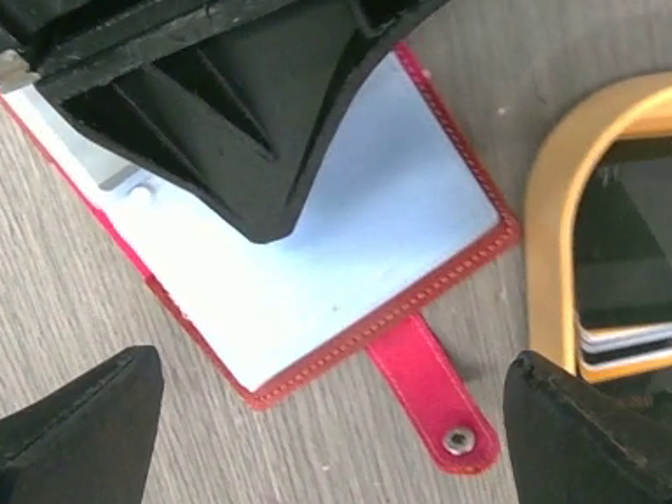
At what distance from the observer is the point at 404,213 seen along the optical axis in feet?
0.73

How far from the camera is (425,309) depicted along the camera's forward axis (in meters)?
0.24

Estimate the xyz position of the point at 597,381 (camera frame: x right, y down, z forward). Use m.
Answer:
(0.077, 0.038, 0.220)

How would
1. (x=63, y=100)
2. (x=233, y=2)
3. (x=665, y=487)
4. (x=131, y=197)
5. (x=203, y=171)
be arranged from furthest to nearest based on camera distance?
1. (x=131, y=197)
2. (x=203, y=171)
3. (x=63, y=100)
4. (x=233, y=2)
5. (x=665, y=487)

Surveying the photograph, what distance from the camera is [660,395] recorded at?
22.7cm

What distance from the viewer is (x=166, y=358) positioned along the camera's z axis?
243 millimetres

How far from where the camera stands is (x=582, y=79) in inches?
8.84

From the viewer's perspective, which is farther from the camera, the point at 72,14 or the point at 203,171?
the point at 203,171

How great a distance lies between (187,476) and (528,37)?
17.9cm

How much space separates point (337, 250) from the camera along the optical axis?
0.23 m

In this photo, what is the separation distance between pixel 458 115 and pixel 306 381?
0.10 metres

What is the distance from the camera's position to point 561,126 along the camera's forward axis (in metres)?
0.21

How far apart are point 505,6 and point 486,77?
2.0 centimetres

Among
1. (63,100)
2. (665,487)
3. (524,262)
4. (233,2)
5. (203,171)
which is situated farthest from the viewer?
(524,262)

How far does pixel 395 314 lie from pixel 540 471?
11.4cm

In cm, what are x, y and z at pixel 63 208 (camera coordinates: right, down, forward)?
(-8.2, -1.3, 22.8)

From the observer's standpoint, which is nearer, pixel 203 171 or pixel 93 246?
pixel 203 171

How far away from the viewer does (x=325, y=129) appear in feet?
0.53

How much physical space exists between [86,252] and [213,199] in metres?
0.07

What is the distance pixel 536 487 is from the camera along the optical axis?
0.408 ft

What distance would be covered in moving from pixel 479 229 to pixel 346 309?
4.7 cm

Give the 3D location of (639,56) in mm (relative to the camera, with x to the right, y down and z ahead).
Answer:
(90, -58, 223)

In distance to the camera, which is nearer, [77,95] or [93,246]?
[77,95]
